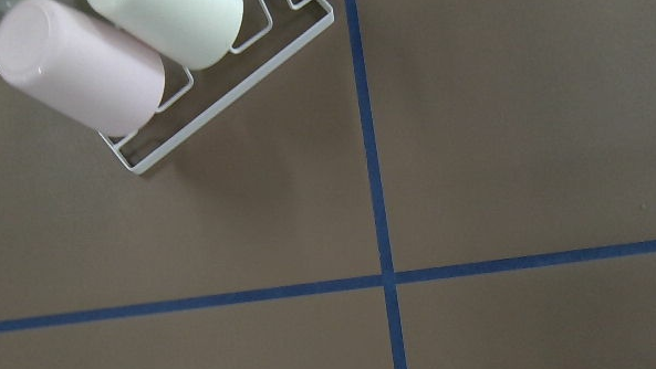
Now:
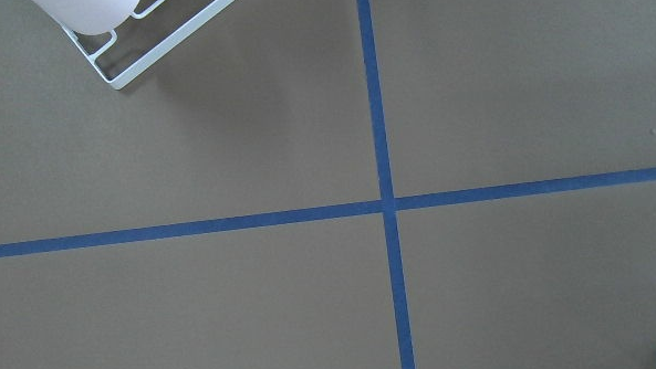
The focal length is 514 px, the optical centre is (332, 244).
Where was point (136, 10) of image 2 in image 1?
[157, 106]
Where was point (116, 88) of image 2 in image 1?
[137, 174]
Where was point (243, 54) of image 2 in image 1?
[253, 140]
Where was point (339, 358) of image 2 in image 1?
out of view
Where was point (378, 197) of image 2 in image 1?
[379, 271]
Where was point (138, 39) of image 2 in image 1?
[158, 129]
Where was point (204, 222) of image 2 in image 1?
[216, 296]
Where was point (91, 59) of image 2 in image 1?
[115, 148]
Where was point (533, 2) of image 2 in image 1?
[522, 87]
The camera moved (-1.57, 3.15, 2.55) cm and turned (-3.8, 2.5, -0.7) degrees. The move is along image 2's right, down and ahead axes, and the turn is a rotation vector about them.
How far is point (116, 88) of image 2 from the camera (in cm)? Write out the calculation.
In image 1: (137, 174)
Lens distortion: small
Corrected for the turn = (137, 174) rotated by (3.8, -2.5, 0.7) degrees = (110, 135)
Parallax in y = 135 - 88 = 47 px
Pixels from centre = 135 - 244 = -109 px
Depth = (focal length * move down - pixels from centre * move ahead) / parallax = (514 * 3.15 - (-109) * 2.55) / 47 = (1619.1 - (-277.95)) / 47 = 1897.05 / 47 = 40.4 cm
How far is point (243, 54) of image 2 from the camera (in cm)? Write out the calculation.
In image 1: (253, 140)
Lens distortion: small
Corrected for the turn = (253, 140) rotated by (3.8, -2.5, 0.7) degrees = (230, 102)
Parallax in y = 102 - 54 = 48 px
Pixels from centre = 102 - 244 = -142 px
Depth = (focal length * move down - pixels from centre * move ahead) / parallax = (514 * 3.15 - (-142) * 2.55) / 48 = (1619.1 - (-362.1)) / 48 = 1981.2 / 48 = 41.3 cm
